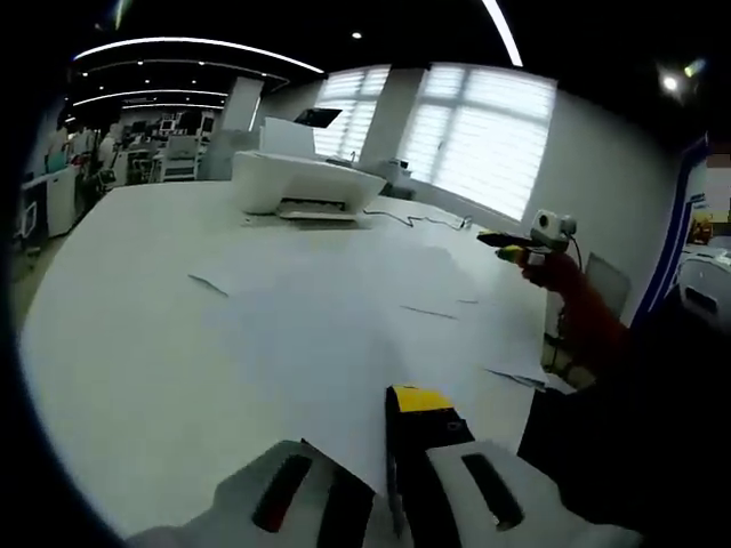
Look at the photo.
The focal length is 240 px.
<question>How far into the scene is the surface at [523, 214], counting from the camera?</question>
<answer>roughly 81.8 in</answer>
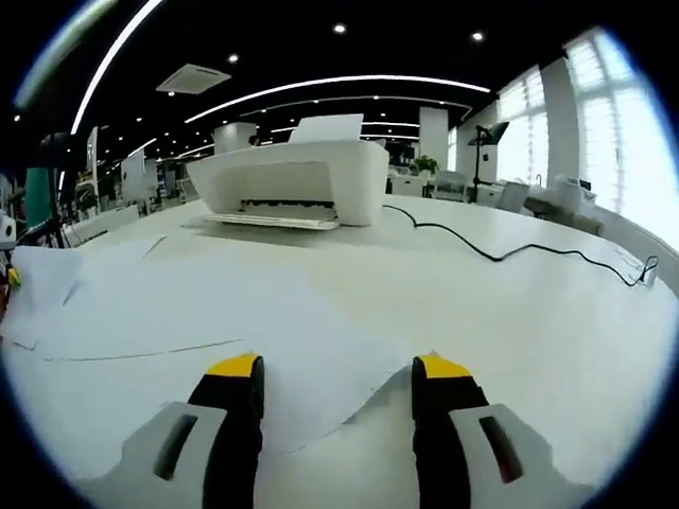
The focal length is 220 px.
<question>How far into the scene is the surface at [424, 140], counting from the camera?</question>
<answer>roughly 177.3 in</answer>
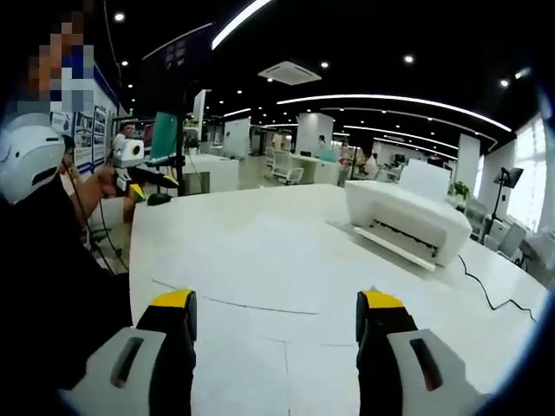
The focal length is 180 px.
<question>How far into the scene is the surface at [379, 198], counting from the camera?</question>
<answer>roughly 17.9 in</answer>
